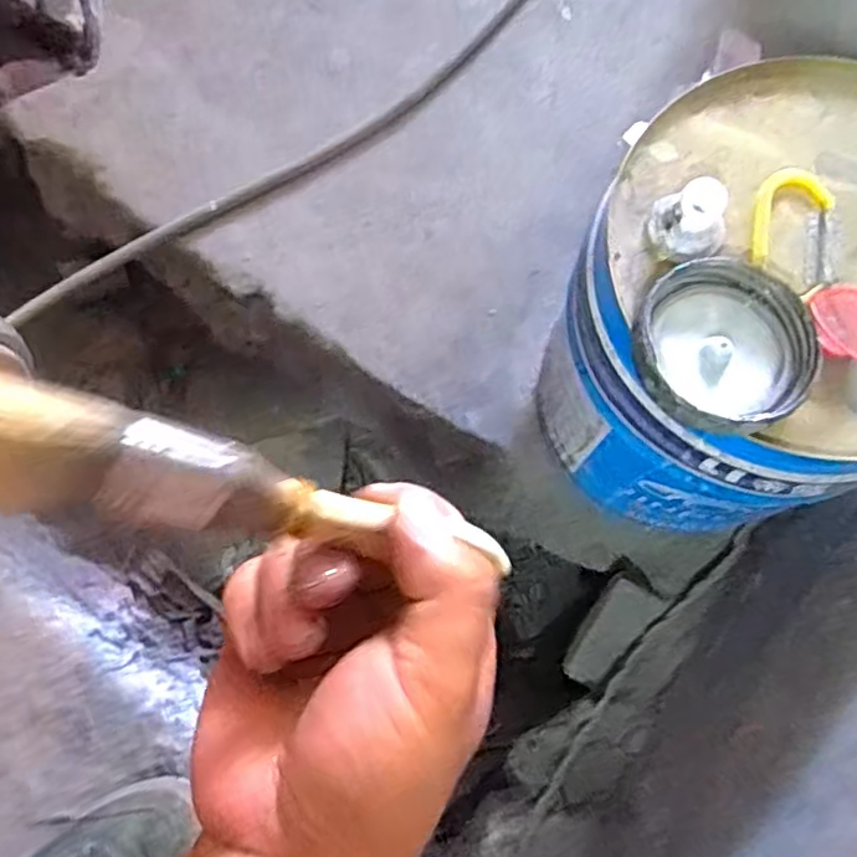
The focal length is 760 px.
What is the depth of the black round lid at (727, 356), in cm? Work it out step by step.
Endpoints: (632, 349), (821, 349)
Actual size ≈ 10.5 cm
Size in the image = 821 - 632 = 189 px
Depth = focal length × actual size / size in the image = 760 × 10.5 / 189 = 42.2 cm
